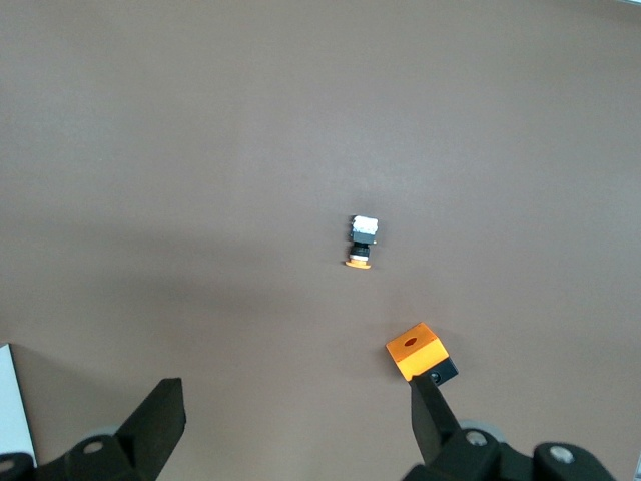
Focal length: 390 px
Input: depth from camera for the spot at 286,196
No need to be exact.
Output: 59 centimetres.
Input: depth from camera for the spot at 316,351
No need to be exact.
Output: 63 centimetres.
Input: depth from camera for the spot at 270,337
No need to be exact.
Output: 62 centimetres.
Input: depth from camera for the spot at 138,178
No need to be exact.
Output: 58 centimetres.
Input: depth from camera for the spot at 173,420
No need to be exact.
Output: 14 centimetres.
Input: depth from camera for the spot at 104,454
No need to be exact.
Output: 10 centimetres.
